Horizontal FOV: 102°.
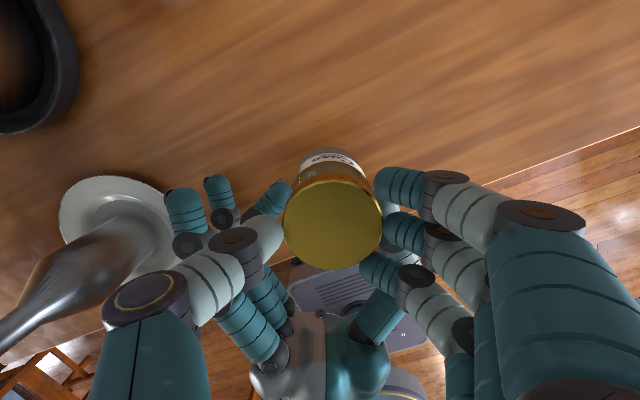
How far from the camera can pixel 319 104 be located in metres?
0.277

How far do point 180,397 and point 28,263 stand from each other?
1.532ft

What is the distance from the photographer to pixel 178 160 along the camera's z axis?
0.303 meters

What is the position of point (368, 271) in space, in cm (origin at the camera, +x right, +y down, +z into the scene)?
(3.8, 5.6, 20.1)

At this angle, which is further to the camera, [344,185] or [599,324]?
[344,185]

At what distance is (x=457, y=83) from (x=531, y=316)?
269mm

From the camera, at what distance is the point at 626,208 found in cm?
132.0

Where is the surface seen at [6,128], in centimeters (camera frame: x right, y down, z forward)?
(-33.0, -7.5, 27.2)

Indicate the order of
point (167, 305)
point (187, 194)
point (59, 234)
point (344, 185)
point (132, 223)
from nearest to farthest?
point (167, 305) < point (344, 185) < point (187, 194) < point (132, 223) < point (59, 234)

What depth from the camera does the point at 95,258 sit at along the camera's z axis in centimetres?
25.8

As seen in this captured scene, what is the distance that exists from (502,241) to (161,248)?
37.9 centimetres

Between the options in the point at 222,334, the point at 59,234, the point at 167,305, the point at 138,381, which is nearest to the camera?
the point at 138,381

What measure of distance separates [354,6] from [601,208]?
1788mm

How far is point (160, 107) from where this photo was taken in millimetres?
280

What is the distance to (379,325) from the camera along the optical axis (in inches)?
10.38

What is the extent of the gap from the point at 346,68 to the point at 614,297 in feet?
0.848

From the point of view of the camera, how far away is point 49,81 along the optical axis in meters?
0.257

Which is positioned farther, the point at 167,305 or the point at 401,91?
the point at 401,91

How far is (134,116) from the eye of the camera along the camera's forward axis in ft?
0.933

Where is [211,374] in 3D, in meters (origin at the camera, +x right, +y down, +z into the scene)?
(-0.791, 1.272, 1.884)

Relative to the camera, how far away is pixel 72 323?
0.411 metres

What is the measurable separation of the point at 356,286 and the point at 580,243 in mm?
1173

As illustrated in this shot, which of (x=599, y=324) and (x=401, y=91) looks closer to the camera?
(x=599, y=324)
